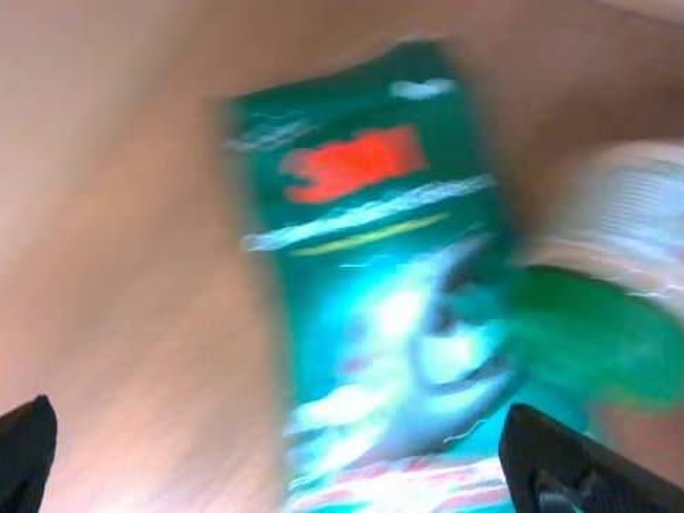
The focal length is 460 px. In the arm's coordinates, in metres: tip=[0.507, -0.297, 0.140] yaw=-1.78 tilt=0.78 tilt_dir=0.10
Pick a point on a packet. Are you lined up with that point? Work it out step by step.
Packet: pixel (382, 234)
Spot straight below the gripper: (361, 412)
Gap right in the picture: about 0.016 m
Gap up in the picture: about 0.088 m
Picture right, in the arm's axes = (cos(yaw), sin(yaw)) = (cos(-1.78), sin(-1.78)) = (-0.208, -0.978)
Picture up, in the arm's axes = (-sin(yaw), cos(yaw)) = (0.978, -0.208)
Move = gap right * picture right + gap up * picture up = 0.016 * (-0.208, -0.978) + 0.088 * (0.978, -0.208) = (0.083, -0.034) m
Target = tip + move = (0.507, -0.297) + (0.083, -0.034) = (0.590, -0.331) m
Length of the move = sqrt(0.083^2 + (-0.034)^2) = 0.090 m
Lined up (within 0.02 m)? 0.090 >= 0.02, so no
